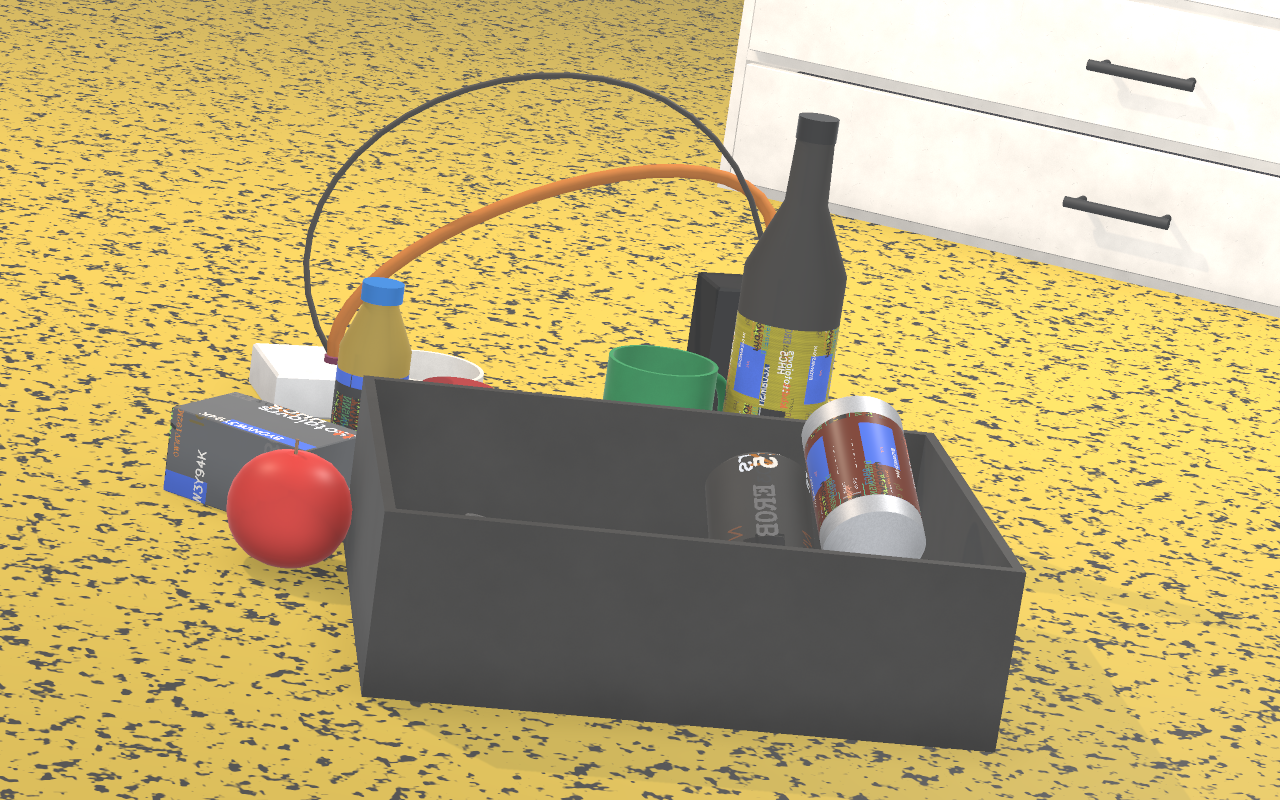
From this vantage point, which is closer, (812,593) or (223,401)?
(812,593)

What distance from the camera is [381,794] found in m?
2.084

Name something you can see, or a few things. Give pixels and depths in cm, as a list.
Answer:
- bottle (862, 479): 231.7 cm

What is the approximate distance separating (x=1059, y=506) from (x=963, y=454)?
13.1cm

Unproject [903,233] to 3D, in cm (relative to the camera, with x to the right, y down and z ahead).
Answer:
(27.0, -17.0, 373.1)

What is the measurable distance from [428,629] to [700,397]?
0.499 m

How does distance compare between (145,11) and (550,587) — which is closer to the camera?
(550,587)

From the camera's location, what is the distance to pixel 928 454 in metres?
2.522

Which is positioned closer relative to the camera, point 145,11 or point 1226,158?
point 1226,158

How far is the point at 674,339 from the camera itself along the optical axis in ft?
10.441

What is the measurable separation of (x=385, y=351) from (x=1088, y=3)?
1258 millimetres

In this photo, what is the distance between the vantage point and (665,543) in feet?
7.303

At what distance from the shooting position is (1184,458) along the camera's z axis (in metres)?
3.034

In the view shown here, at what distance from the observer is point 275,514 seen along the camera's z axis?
7.884ft

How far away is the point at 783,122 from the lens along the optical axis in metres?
3.768

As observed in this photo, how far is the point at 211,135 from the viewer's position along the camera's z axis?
3727 millimetres

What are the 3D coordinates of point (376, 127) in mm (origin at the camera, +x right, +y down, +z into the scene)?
(-280, -290, 3879)

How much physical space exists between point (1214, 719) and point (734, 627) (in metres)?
0.367
